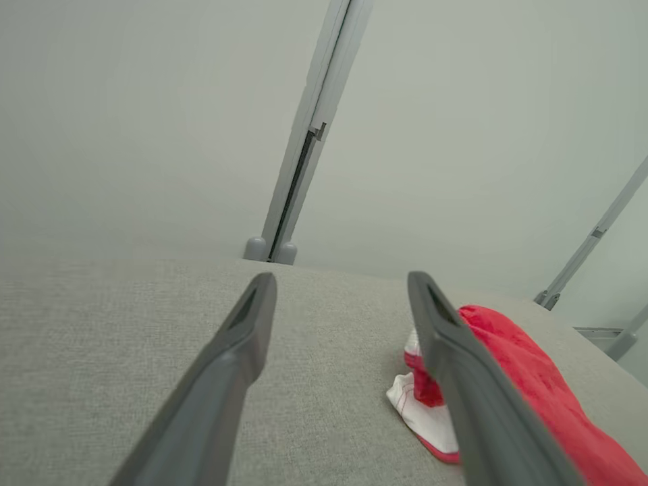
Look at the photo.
What's the camera's distance to the spot at (77, 263)? Round it. -> Approximately 0.29m.
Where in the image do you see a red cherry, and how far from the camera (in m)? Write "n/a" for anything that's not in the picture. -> n/a
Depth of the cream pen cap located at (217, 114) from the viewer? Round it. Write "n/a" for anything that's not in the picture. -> n/a
At which pixel can you see the garment, and how far away, in m? Write "n/a" for anything that's not in the picture. -> (525, 364), 0.27m
Compute the depth of the spot at (314, 449) in camera coordinates. Round it. -> 0.20m or so.
